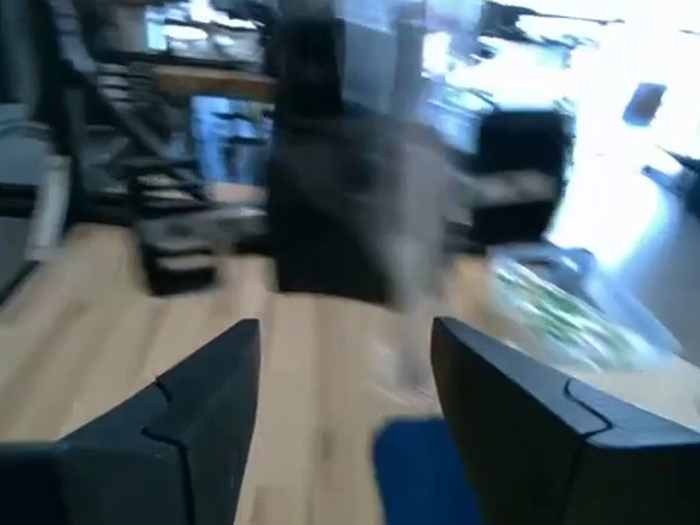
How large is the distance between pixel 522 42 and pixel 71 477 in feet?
15.268

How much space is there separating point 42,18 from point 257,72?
44.29 inches

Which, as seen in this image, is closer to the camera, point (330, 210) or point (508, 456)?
point (508, 456)

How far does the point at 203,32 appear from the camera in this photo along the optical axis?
1.757 metres

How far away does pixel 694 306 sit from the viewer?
2.331m

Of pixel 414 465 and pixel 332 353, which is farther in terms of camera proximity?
pixel 332 353

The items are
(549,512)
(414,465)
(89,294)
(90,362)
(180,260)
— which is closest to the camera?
(549,512)

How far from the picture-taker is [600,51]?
4.019 metres

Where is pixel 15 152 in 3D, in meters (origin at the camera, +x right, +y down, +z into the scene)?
(-2.131, -0.703, 2.919)

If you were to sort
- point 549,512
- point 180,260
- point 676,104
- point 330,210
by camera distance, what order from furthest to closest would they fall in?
point 676,104 → point 180,260 → point 330,210 → point 549,512

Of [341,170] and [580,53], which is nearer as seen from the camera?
[341,170]

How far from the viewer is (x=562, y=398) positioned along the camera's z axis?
71 millimetres

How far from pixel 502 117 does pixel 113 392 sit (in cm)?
43.0

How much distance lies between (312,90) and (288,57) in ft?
0.053

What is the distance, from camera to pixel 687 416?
1.579 feet

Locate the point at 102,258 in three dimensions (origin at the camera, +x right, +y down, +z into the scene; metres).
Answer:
(-0.339, -0.005, 0.641)

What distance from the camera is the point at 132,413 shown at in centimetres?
6.3

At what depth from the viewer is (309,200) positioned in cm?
17.1

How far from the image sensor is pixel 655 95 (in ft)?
13.163

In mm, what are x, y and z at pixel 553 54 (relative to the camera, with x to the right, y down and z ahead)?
(1658, -1699, 4097)

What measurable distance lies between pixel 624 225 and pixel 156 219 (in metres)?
3.296

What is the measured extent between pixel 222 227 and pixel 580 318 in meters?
0.487

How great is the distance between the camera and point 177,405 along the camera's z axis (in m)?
0.065
